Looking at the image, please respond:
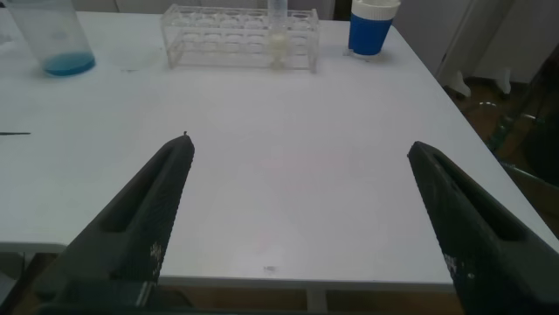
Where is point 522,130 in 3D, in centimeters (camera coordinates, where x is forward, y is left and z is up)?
(145.0, -127.0, 15.4)

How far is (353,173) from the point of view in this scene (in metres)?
0.308

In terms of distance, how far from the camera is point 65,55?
0.414 m

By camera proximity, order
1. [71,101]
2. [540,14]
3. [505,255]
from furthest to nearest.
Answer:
[540,14]
[71,101]
[505,255]

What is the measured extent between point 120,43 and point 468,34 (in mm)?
1655

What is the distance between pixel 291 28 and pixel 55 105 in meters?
0.358

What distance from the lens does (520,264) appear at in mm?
67

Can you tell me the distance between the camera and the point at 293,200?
27.9 cm

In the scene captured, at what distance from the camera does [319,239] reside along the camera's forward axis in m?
0.249

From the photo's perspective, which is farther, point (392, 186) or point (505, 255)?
point (392, 186)

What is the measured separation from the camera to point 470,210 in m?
0.084

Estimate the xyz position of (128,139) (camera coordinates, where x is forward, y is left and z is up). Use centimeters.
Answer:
(33.5, 17.6, 2.5)

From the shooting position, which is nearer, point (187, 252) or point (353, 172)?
point (187, 252)

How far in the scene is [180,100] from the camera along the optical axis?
397mm

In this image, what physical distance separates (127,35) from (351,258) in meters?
0.569

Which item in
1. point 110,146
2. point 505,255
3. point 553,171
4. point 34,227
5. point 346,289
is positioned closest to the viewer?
point 505,255

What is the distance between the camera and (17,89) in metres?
0.403

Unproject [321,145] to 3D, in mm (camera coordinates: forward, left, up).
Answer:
(338, -53, 18)

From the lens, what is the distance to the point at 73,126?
351 mm

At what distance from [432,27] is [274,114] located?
1.448m

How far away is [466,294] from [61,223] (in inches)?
11.98

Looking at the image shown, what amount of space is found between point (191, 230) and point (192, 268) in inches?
1.41

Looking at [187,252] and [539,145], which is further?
[539,145]
